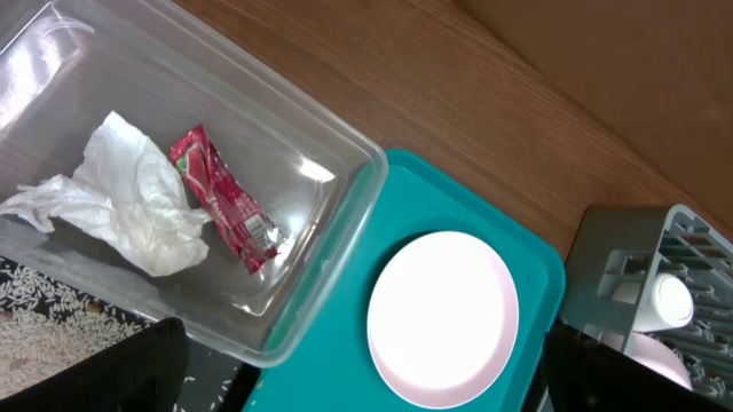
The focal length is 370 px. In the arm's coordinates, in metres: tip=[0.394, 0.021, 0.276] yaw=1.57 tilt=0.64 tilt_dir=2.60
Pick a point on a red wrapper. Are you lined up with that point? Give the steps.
Red wrapper: at (247, 230)
Spot straight below the gripper: (262, 264)
Error right in the picture ≈ -0.015 m
Error up in the picture ≈ 0.032 m
Picture right, in the arm's axes = (cos(yaw), sin(yaw)) = (cos(1.57), sin(1.57)) = (0.001, 1.000)
Picture up, in the arm's axes = (-sin(yaw), cos(yaw)) = (-1.000, 0.001)
Move = error right · picture right + error up · picture up = -0.015 · (0.001, 1.000) + 0.032 · (-1.000, 0.001) = (-0.032, -0.015) m
New position = tip + move = (0.394, 0.021) + (-0.032, -0.015) = (0.362, 0.006) m
Length of the move = √((-0.032)² + (-0.015)²) = 0.035 m
Lined up (within 0.02 m)? 0.035 ≥ 0.02, so no
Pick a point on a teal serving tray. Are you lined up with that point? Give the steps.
Teal serving tray: at (326, 381)
Spot straight below the gripper: (262, 264)
Error right in the picture ≈ 0.066 m
Error up in the picture ≈ -0.117 m
Picture right, in the arm's axes = (cos(yaw), sin(yaw)) = (cos(1.57), sin(1.57)) = (0.001, 1.000)
Picture up, in the arm's axes = (-sin(yaw), cos(yaw)) = (-1.000, 0.001)
Move = error right · picture right + error up · picture up = 0.066 · (0.001, 1.000) + (-0.117) · (-1.000, 0.001) = (0.117, 0.066) m
New position = tip + move = (0.394, 0.021) + (0.117, 0.066) = (0.511, 0.087) m
Length of the move = √(0.117² + 0.066²) = 0.134 m
Lined up (within 0.02 m)? 0.134 ≥ 0.02, so no
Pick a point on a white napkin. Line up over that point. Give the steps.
White napkin: at (120, 199)
Spot straight below the gripper: (262, 264)
Error right in the picture ≈ -0.110 m
Error up in the picture ≈ 0.054 m
Picture right, in the arm's axes = (cos(yaw), sin(yaw)) = (cos(1.57), sin(1.57)) = (0.001, 1.000)
Picture up, in the arm's axes = (-sin(yaw), cos(yaw)) = (-1.000, 0.001)
Move = error right · picture right + error up · picture up = -0.110 · (0.001, 1.000) + 0.054 · (-1.000, 0.001) = (-0.054, -0.110) m
New position = tip + move = (0.394, 0.021) + (-0.054, -0.110) = (0.340, -0.089) m
Length of the move = √((-0.054)² + (-0.110)²) = 0.123 m
Already lined up (within 0.02 m)? 0.123 ≥ 0.02, so no
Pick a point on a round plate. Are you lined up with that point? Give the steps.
Round plate: at (443, 304)
Spot straight below the gripper: (262, 264)
Error right in the picture ≈ 0.198 m
Error up in the picture ≈ -0.048 m
Picture right, in the arm's axes = (cos(yaw), sin(yaw)) = (cos(1.57), sin(1.57)) = (0.001, 1.000)
Picture up, in the arm's axes = (-sin(yaw), cos(yaw)) = (-1.000, 0.001)
Move = error right · picture right + error up · picture up = 0.198 · (0.001, 1.000) + (-0.048) · (-1.000, 0.001) = (0.048, 0.198) m
New position = tip + move = (0.394, 0.021) + (0.048, 0.198) = (0.442, 0.219) m
Length of the move = √(0.048² + 0.198²) = 0.204 m
Lined up (within 0.02 m)? 0.204 ≥ 0.02, so no
